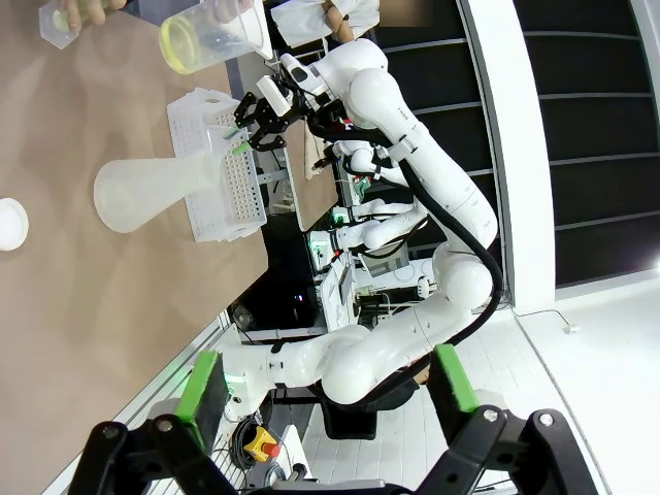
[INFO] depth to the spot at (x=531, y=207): 14.4 feet
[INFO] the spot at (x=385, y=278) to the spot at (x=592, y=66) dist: 13.9 feet
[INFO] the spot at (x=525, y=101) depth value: 13.2 feet
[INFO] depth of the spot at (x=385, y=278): 9.9 feet
